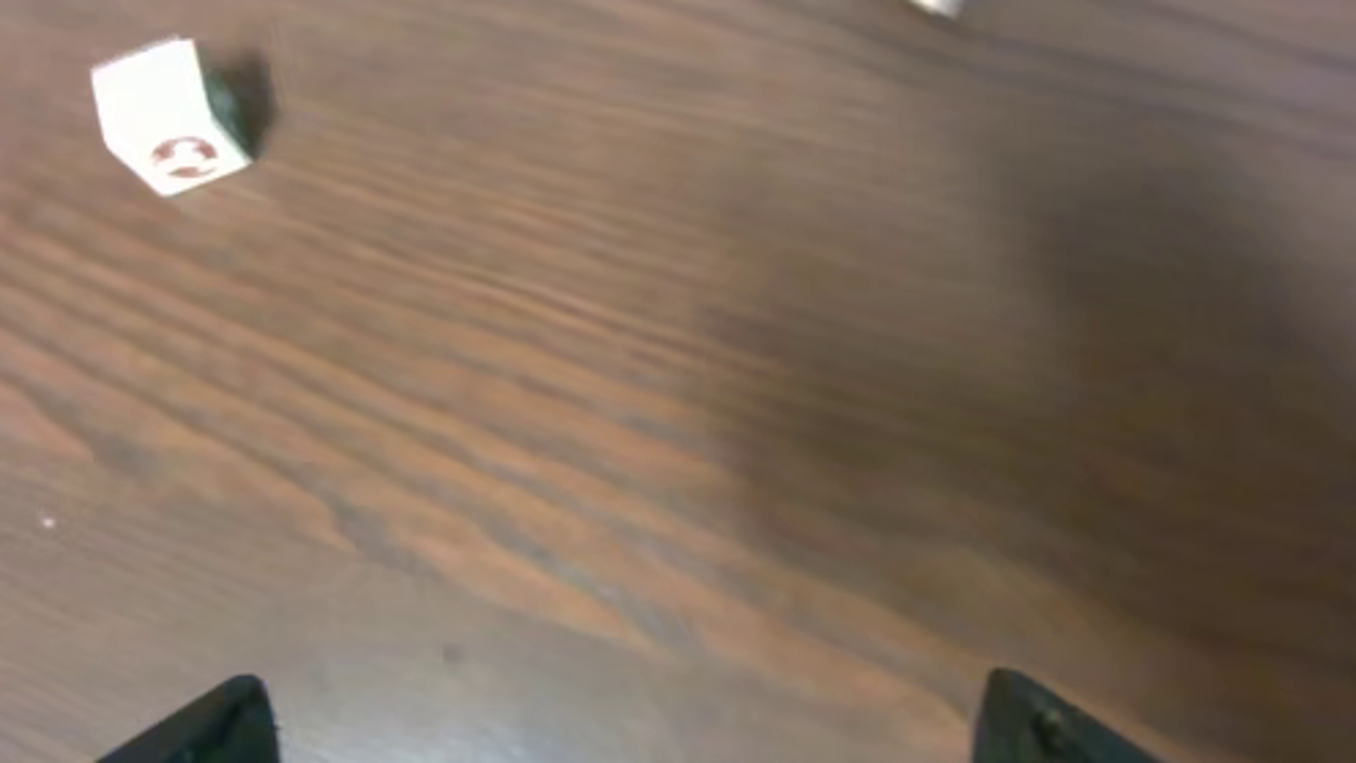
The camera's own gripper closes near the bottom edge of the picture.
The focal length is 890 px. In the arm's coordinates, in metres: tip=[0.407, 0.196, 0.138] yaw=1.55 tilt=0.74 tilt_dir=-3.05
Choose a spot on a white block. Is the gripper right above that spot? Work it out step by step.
White block: at (170, 132)
Going straight down, the gripper lands at: (667, 722)
Gap right in the image ≈ -0.142 m
Gap up in the image ≈ 0.163 m
Image right, in the arm's axes = (cos(yaw), sin(yaw)) = (cos(1.55), sin(1.55)) = (0.021, 1.000)
Image up, in the arm's axes = (-sin(yaw), cos(yaw)) = (-1.000, 0.021)
Move = gap right × image right + gap up × image up = -0.142 × (0.021, 1.000) + 0.163 × (-1.000, 0.021) = (-0.166, -0.139) m
New position = tip + move = (0.407, 0.196) + (-0.166, -0.139) = (0.241, 0.057) m
Distance to move = √((-0.166)² + (-0.139)²) = 0.217 m
Lined up (within 0.02 m)? 0.217 ≥ 0.02, so no
